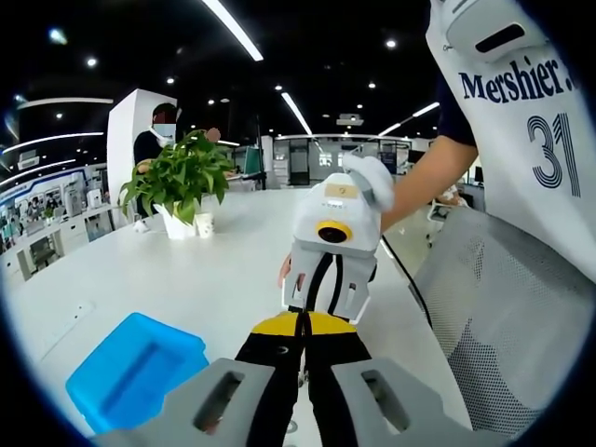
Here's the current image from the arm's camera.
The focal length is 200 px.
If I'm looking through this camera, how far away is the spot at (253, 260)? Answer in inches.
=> Roughly 17.0 inches.
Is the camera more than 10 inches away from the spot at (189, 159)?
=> yes
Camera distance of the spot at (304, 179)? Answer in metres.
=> It's about 5.141 metres away.
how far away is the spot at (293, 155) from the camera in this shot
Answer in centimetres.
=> It's about 503.6 centimetres away.
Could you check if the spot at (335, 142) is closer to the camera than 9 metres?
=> yes
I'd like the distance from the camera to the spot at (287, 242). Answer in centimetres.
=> Depth: 53.1 centimetres.
